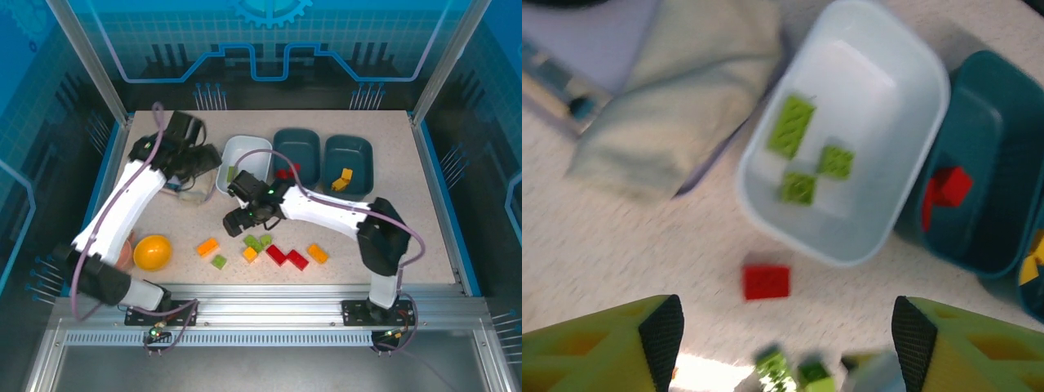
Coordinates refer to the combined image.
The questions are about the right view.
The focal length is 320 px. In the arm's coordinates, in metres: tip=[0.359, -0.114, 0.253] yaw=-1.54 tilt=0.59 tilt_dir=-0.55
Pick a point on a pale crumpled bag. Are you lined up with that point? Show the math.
Pale crumpled bag: pixel (677, 98)
Spot straight below the gripper: (705, 232)
Error right in the picture ≈ -0.028 m
Error up in the picture ≈ 0.119 m
Picture right, in the arm's axes = (cos(yaw), sin(yaw)) = (cos(-1.54), sin(-1.54)) = (0.031, -1.000)
Picture up, in the arm's axes = (-sin(yaw), cos(yaw)) = (1.000, 0.031)
Move = error right × picture right + error up × picture up = -0.028 × (0.031, -1.000) + 0.119 × (1.000, 0.031) = (0.118, 0.032) m
New position = tip + move = (0.359, -0.114) + (0.118, 0.032) = (0.477, -0.082) m
Distance to move = √(0.118² + 0.032²) = 0.122 m
Lined up (within 0.02 m)? 0.122 ≥ 0.02, so no
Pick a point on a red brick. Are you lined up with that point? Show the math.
Red brick: pixel (946, 189)
Spot straight below the gripper: (705, 232)
Error right in the picture ≈ 0.277 m
Error up in the picture ≈ 0.047 m
Picture right, in the arm's axes = (cos(yaw), sin(yaw)) = (cos(-1.54), sin(-1.54)) = (0.031, -1.000)
Picture up, in the arm's axes = (-sin(yaw), cos(yaw)) = (1.000, 0.031)
Move = error right × picture right + error up × picture up = 0.277 × (0.031, -1.000) + 0.047 × (1.000, 0.031) = (0.056, -0.276) m
New position = tip + move = (0.359, -0.114) + (0.056, -0.276) = (0.415, -0.390) m
Distance to move = √(0.056² + (-0.276)²) = 0.282 m
Lined up (within 0.02 m)? 0.282 ≥ 0.02, so no
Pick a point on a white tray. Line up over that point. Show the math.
White tray: pixel (889, 204)
Spot straight below the gripper: (705, 232)
Error right in the picture ≈ 0.179 m
Error up in the picture ≈ 0.030 m
Picture right, in the arm's axes = (cos(yaw), sin(yaw)) = (cos(-1.54), sin(-1.54)) = (0.031, -1.000)
Picture up, in the arm's axes = (-sin(yaw), cos(yaw)) = (1.000, 0.031)
Move = error right × picture right + error up × picture up = 0.179 × (0.031, -1.000) + 0.030 × (1.000, 0.031) = (0.036, -0.178) m
New position = tip + move = (0.359, -0.114) + (0.036, -0.178) = (0.395, -0.292) m
Distance to move = √(0.036² + (-0.178)²) = 0.182 m
Lined up before the move (within 0.02 m)? 0.182 ≥ 0.02, so no
